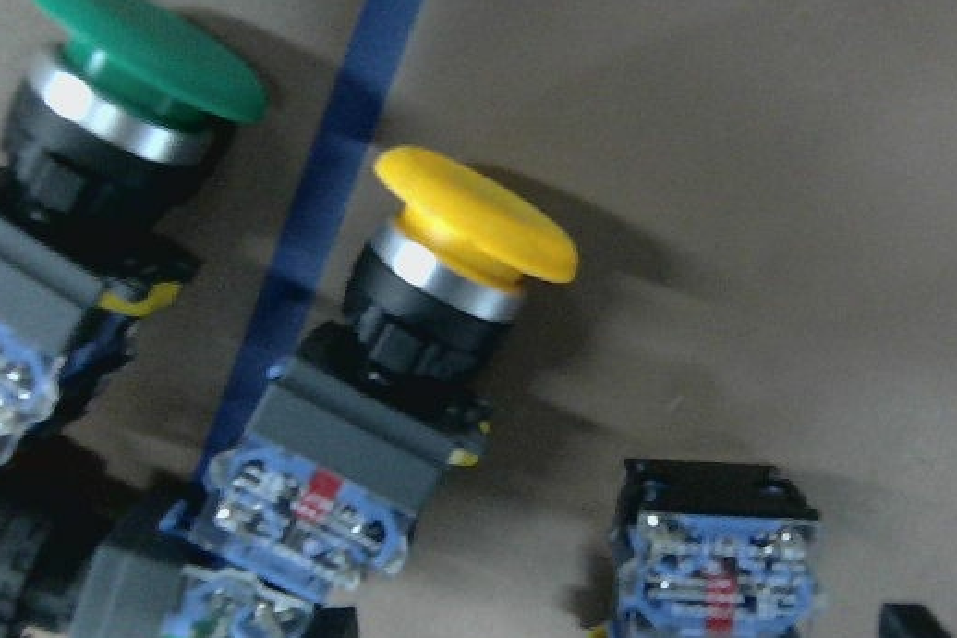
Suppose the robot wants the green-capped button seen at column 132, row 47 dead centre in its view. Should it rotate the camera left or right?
left
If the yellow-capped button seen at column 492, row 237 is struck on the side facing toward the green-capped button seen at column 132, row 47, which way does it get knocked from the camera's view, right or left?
right
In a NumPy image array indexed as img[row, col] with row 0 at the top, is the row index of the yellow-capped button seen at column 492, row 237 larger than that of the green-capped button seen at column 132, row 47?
yes
